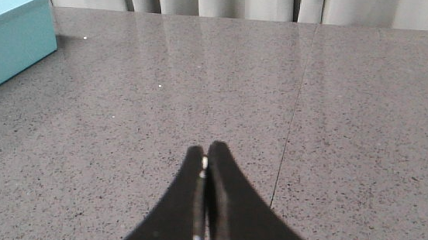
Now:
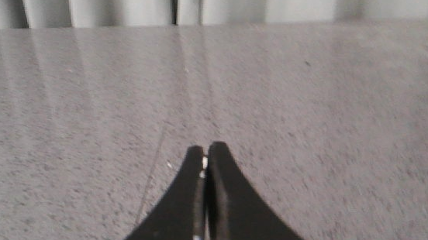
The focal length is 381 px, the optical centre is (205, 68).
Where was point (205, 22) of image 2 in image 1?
[327, 23]
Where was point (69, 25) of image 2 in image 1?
[196, 15]
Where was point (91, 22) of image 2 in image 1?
[216, 14]
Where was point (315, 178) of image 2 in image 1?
out of view
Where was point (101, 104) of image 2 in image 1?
[226, 108]
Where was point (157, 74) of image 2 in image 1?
[276, 81]
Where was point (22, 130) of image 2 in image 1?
[162, 125]
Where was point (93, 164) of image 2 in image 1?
hidden
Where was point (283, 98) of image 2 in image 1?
[406, 130]
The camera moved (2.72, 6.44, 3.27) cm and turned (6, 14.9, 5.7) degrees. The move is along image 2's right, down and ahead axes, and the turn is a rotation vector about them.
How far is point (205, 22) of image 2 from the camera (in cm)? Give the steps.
Match in image 1: (327, 23)
Lens distortion: small
Corrected for the turn = (327, 23) rotated by (-6, -14.9, -5.7) degrees = (221, 58)
Parallax in y = 58 - 22 = 36 px
Pixels from centre = 58 - 68 = -10 px
Depth = (focal length * move down - pixels from centre * move ahead) / parallax = (381 * 6.44 - (-10) * 3.27) / 36 = (2453.64 - (-32.7)) / 36 = 2486.34 / 36 = 69.1 cm
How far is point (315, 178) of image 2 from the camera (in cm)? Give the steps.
Match in image 1: out of view, so can't triangulate
Depth by eye: about 30.8 cm
